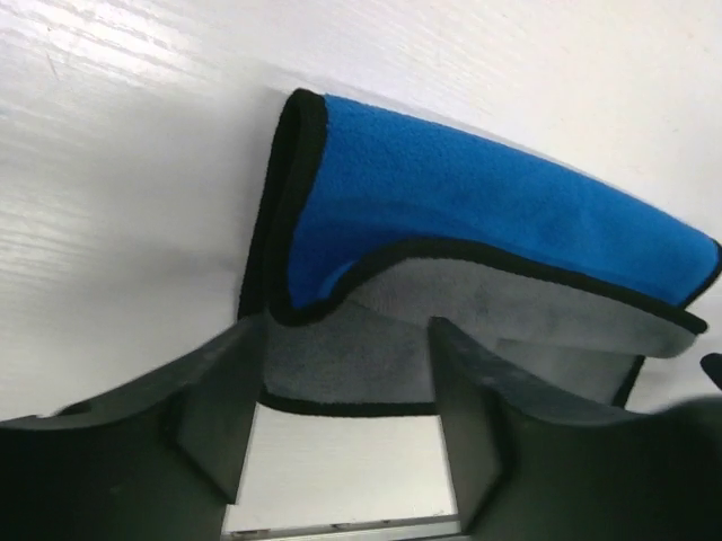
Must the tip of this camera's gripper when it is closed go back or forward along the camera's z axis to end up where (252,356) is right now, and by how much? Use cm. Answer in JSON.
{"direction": "back", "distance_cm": 2.3}

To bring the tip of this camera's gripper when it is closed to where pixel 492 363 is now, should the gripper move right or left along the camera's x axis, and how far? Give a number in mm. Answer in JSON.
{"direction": "right", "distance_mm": 34}

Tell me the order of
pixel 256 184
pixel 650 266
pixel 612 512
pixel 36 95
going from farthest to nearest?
pixel 650 266 > pixel 256 184 > pixel 36 95 > pixel 612 512

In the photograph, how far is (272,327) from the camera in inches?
7.07

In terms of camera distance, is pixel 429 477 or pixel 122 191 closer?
pixel 122 191

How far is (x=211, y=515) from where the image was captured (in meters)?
0.09

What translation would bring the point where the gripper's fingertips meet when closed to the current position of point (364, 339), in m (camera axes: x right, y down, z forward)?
(0.006, 0.013, 0.054)

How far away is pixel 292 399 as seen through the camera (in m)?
0.20

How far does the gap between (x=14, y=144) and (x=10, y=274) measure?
0.04 metres

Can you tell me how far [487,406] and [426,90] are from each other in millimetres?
145

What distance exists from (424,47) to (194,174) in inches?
4.05

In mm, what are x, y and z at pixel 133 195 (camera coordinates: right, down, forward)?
(-78, -28, 149)

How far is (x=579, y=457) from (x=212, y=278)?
14.8 cm

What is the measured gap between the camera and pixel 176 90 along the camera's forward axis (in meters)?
0.14

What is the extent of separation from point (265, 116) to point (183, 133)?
29 mm

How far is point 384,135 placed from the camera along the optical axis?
16.2cm

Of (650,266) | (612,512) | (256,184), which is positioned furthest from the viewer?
(650,266)

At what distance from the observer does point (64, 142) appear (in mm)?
136

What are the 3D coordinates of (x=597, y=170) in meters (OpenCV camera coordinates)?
(0.128, -0.058, 0.240)

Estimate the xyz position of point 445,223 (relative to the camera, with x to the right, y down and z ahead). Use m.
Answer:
(0.034, -0.023, 0.188)

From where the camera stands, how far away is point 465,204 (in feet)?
0.62

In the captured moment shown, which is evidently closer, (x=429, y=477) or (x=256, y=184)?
(x=256, y=184)

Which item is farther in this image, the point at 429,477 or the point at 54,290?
the point at 429,477

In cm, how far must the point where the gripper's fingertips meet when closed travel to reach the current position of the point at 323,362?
5.5

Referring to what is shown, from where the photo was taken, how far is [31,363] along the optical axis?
5.97 inches

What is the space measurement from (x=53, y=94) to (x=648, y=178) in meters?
0.29

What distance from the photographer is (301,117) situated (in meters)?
0.15
